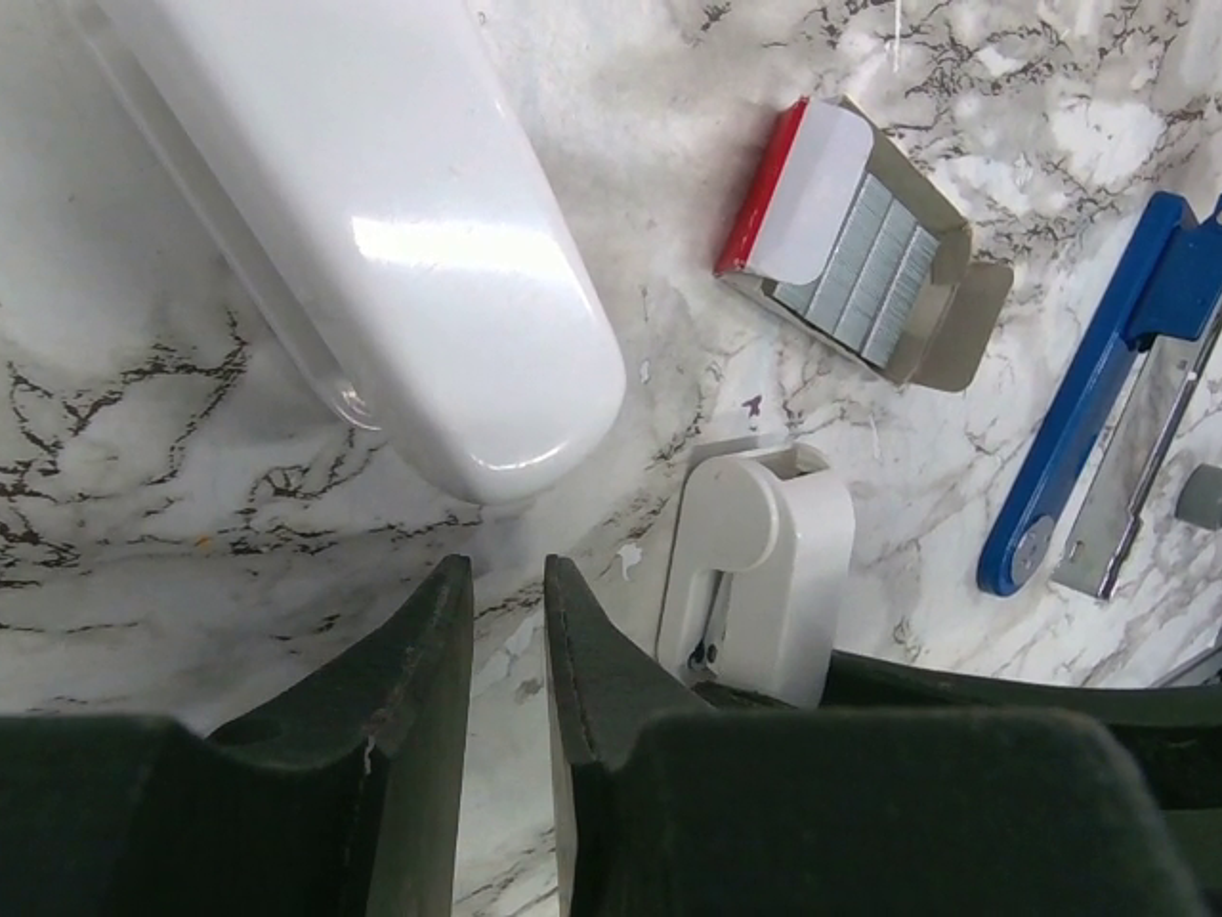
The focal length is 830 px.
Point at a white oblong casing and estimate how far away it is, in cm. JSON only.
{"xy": [335, 100], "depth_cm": 7.5}
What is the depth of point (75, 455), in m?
0.114
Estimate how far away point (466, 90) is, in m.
0.082
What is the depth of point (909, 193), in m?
0.191
